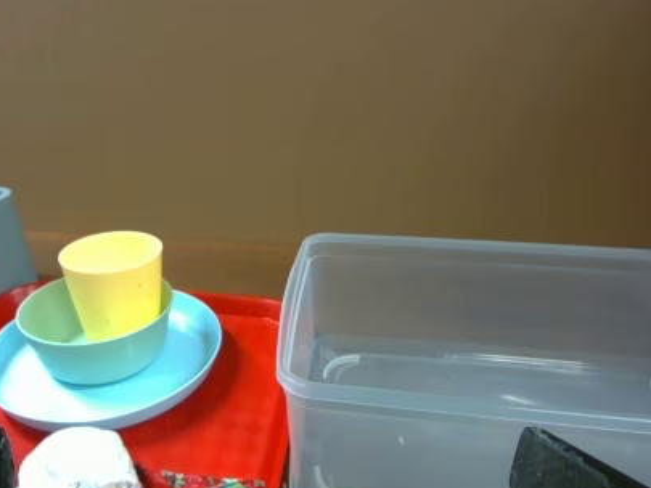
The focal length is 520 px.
**How wide is the cup @ (111, 262), for grasping purposes?**
2.7 inches

